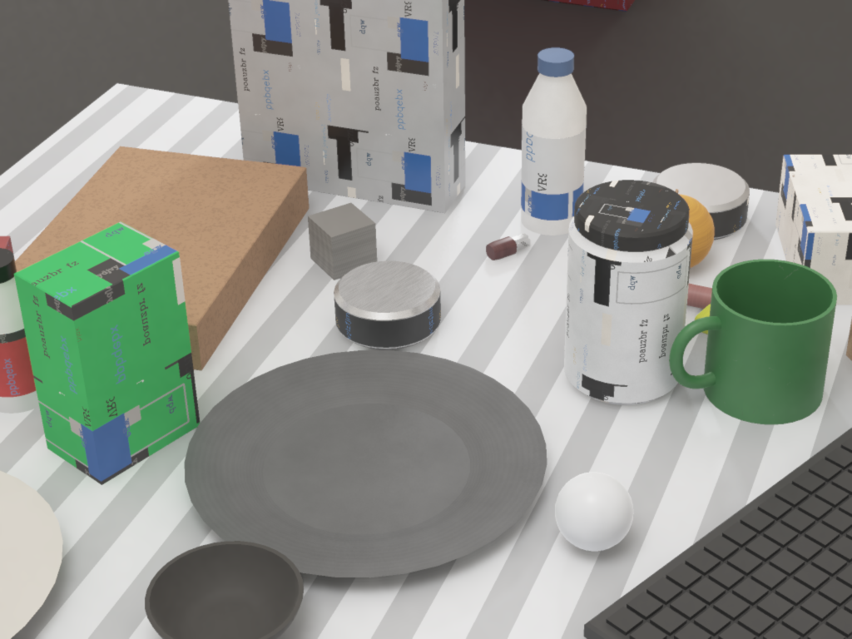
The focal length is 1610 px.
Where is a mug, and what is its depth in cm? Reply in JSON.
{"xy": [763, 353], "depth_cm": 114.3}
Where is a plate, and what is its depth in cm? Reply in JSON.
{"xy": [367, 463], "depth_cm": 114.2}
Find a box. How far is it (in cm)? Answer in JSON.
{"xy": [110, 349], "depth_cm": 109.0}
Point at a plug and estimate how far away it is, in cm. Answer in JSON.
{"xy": [507, 246], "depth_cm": 136.9}
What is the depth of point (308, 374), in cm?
121.8
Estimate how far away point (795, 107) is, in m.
3.006
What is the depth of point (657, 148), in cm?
288.2
